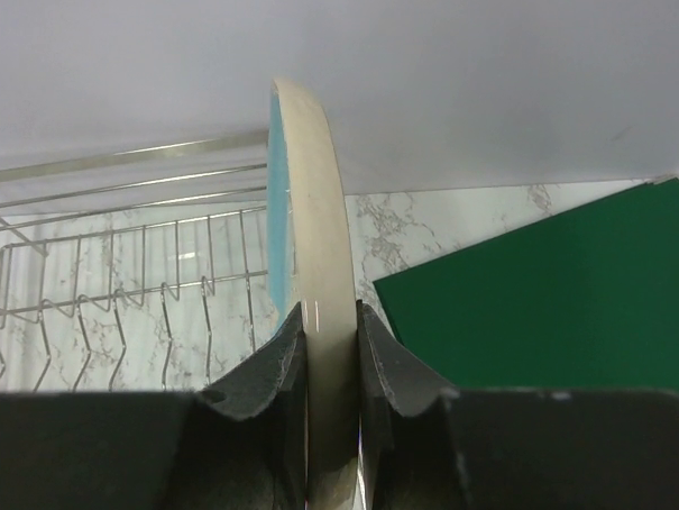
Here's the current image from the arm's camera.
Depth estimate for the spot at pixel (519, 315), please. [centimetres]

36.7 centimetres

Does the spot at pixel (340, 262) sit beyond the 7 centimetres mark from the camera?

yes

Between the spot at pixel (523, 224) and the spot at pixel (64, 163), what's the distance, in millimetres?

401 millimetres

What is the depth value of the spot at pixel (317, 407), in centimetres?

10.5 centimetres

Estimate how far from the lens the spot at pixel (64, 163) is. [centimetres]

33.4 centimetres

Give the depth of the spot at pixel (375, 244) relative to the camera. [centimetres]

41.7 centimetres

